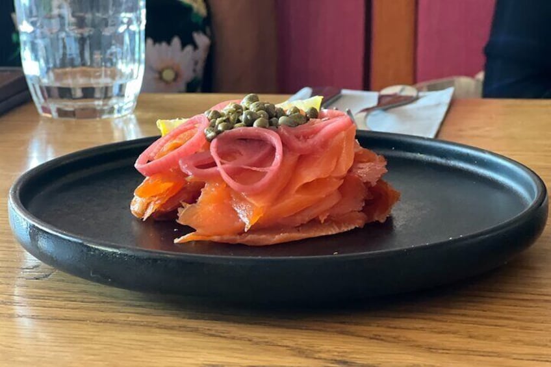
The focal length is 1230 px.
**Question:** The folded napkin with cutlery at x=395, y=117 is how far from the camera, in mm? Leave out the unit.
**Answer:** 994

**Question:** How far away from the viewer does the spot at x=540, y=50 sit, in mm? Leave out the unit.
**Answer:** 1381

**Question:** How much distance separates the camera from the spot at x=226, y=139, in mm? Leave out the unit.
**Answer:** 604

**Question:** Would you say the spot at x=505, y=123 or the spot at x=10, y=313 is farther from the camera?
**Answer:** spot at x=505, y=123

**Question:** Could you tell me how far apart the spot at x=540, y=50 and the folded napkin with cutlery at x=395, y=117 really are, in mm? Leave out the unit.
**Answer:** 447

